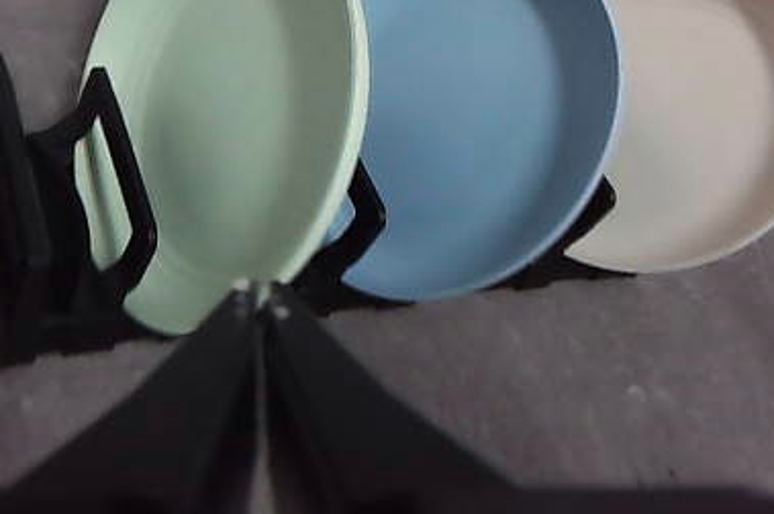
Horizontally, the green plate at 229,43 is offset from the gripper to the left.
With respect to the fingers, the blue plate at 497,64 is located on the right.
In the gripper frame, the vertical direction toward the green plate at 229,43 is down.
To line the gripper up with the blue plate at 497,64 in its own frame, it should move 12.1 cm right and 6.5 cm down.
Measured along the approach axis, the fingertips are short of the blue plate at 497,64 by 34.0 cm.
